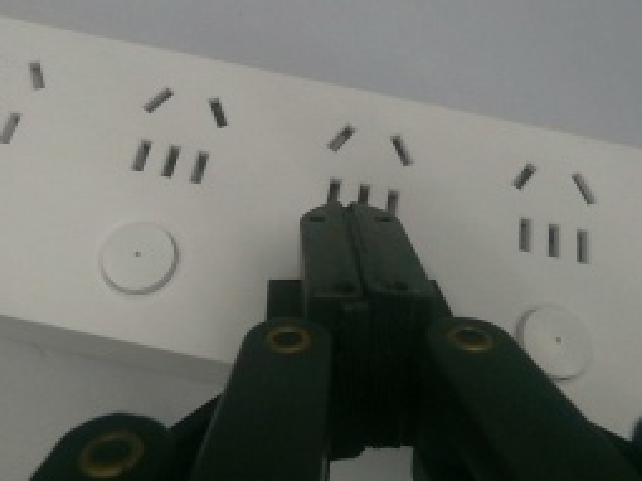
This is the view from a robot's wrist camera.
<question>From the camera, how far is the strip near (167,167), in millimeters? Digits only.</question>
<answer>114</answer>
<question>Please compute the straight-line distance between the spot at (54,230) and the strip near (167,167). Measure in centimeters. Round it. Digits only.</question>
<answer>3</answer>
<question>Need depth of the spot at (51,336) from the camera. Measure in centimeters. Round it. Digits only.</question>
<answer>11</answer>
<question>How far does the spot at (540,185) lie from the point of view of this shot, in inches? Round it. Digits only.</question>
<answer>5</answer>
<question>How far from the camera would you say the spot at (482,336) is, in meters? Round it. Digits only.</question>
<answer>0.07</answer>
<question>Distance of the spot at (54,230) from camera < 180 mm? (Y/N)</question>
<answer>Y</answer>
